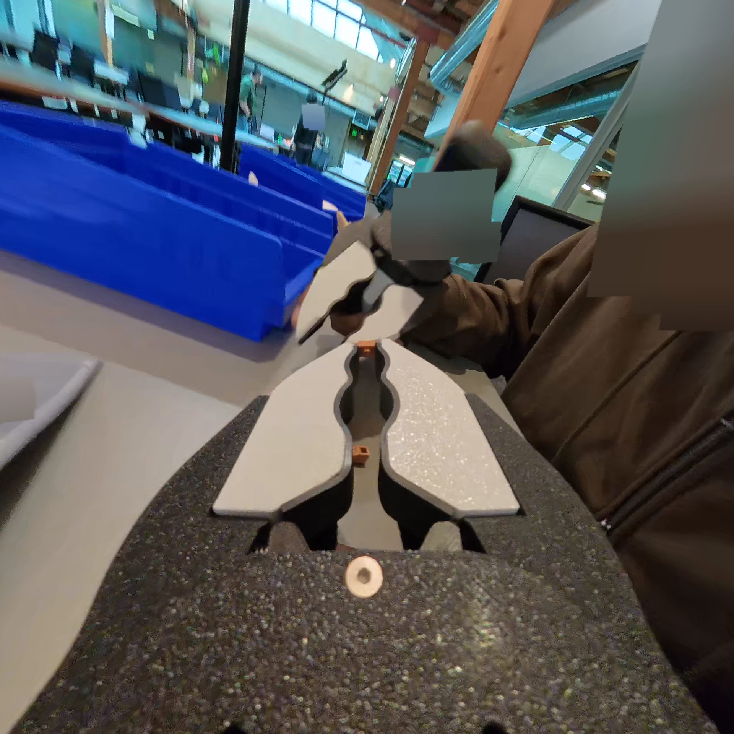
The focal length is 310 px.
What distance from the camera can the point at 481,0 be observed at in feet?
12.780

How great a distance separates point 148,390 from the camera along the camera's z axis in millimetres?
207

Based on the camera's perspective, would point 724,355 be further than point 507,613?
Yes

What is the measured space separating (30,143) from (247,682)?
1.130 feet

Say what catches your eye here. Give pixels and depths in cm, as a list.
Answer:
- blue bins [159,246]: 25.0 cm
- desk [119,437]: 17.5 cm

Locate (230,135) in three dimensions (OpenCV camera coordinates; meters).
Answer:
(-0.552, -0.938, 1.248)

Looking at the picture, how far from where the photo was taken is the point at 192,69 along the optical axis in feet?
15.902

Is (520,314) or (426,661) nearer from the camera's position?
(426,661)

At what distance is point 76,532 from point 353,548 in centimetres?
12.8

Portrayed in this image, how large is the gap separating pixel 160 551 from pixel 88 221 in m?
0.304

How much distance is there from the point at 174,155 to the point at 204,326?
0.874 ft

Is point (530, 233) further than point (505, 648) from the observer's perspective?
Yes

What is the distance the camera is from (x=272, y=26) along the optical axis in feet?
15.870

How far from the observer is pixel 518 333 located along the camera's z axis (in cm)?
40.8

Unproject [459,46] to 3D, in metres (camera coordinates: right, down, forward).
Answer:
(1.113, -3.854, 3.698)

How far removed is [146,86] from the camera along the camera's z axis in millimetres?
3448

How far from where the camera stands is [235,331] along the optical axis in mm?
293

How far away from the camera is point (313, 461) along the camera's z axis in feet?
0.242
